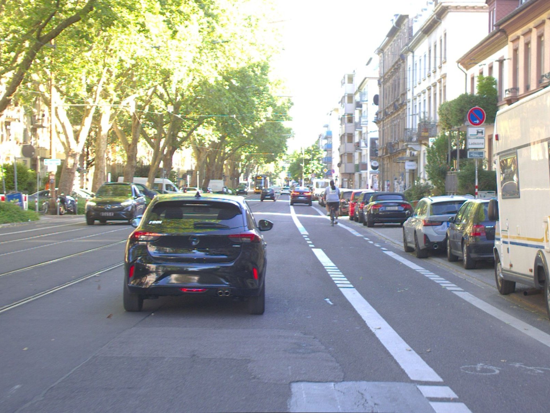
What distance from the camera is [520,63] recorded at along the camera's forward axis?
50362 mm

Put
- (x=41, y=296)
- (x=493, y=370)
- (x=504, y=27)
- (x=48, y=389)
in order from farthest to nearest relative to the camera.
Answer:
1. (x=504, y=27)
2. (x=41, y=296)
3. (x=493, y=370)
4. (x=48, y=389)

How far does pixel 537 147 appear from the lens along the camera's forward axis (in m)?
14.7

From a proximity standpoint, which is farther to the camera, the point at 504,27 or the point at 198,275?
the point at 504,27

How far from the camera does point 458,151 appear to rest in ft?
195

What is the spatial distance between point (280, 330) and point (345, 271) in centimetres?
947

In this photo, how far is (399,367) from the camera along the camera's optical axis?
33.8 feet

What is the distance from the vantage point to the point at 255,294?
43.4 feet

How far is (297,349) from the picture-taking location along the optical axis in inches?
443

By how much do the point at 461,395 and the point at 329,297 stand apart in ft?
26.0

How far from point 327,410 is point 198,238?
5240 mm

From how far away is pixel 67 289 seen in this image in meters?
17.0

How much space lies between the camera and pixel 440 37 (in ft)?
259

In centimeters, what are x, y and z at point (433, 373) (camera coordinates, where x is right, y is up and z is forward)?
(136, -142, 1007)

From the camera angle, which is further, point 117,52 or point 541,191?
point 117,52

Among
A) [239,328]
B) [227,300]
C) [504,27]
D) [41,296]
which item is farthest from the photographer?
[504,27]

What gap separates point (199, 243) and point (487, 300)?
585cm

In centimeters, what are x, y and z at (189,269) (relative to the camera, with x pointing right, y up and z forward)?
(-95, -71, 1320)

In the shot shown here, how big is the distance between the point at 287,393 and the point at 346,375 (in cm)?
100

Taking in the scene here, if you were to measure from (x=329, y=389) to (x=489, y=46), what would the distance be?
48595 millimetres

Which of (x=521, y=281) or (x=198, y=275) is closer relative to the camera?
(x=198, y=275)

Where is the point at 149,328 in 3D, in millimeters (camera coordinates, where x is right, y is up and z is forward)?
(-1366, -1312, 12843)

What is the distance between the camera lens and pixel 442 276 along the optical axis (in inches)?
849
